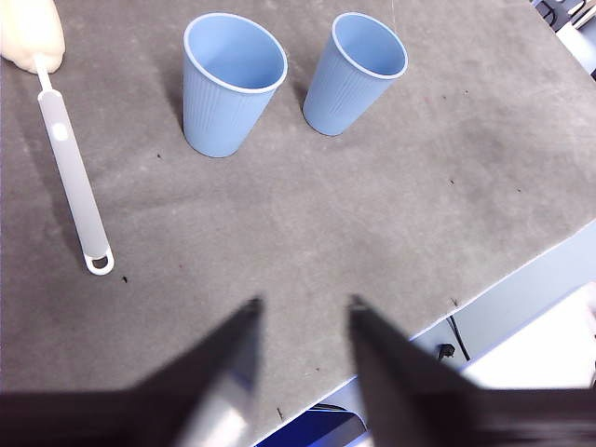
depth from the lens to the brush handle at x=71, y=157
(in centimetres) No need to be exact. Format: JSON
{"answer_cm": 34}
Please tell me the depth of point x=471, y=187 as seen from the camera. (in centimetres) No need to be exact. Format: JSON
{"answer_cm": 54}
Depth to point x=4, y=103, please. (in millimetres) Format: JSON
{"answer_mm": 359}
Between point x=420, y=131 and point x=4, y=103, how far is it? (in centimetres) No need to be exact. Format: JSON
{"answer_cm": 45}
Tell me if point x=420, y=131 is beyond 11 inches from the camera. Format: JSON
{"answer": true}
